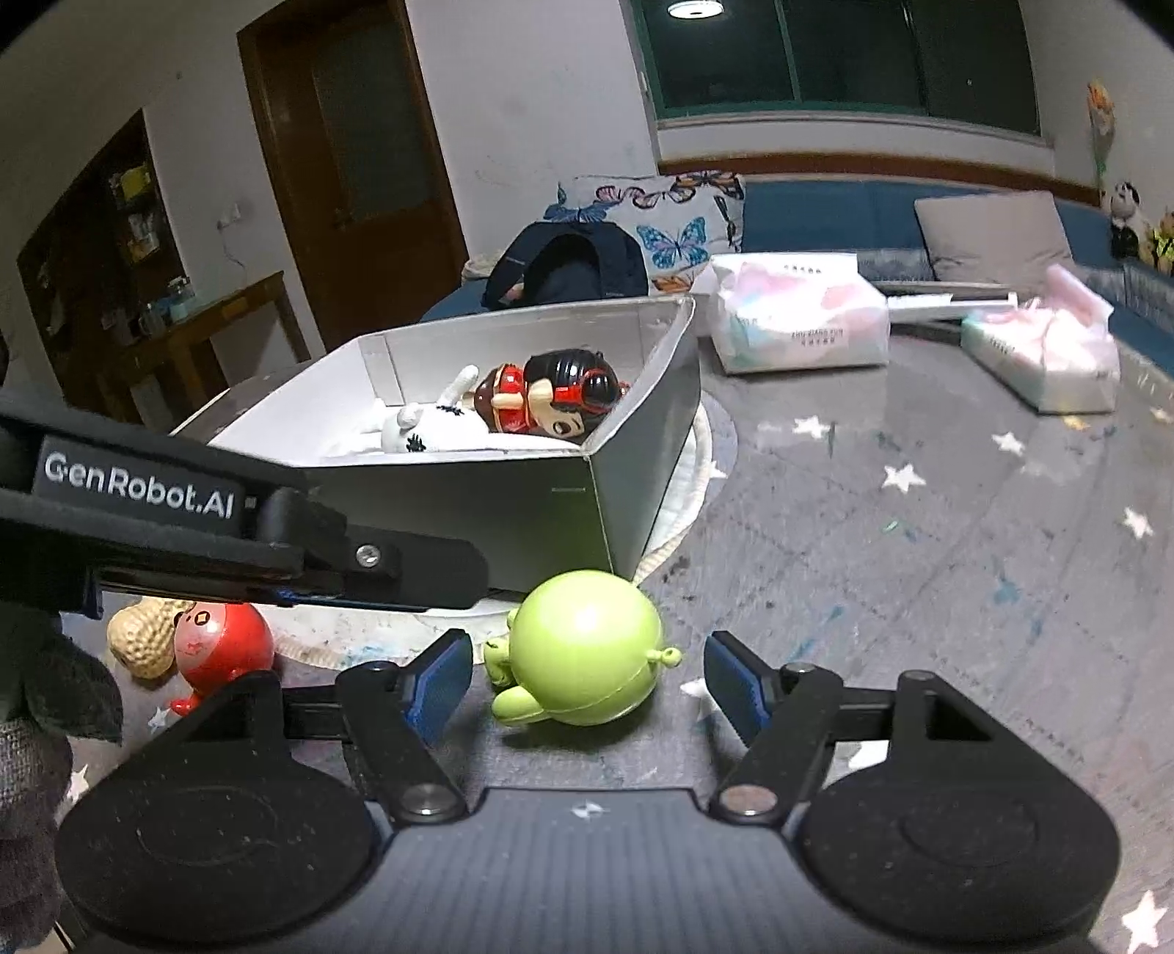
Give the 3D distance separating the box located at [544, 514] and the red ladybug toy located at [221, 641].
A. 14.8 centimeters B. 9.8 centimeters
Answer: A. 14.8 centimeters
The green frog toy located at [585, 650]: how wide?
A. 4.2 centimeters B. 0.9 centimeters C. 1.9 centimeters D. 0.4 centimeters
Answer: A. 4.2 centimeters
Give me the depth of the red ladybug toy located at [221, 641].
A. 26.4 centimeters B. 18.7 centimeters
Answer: B. 18.7 centimeters
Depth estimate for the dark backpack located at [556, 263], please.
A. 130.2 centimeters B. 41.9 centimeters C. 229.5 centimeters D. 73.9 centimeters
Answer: A. 130.2 centimeters
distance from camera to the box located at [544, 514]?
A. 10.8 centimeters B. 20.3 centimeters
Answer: B. 20.3 centimeters
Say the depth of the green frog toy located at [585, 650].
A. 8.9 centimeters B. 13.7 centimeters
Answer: B. 13.7 centimeters
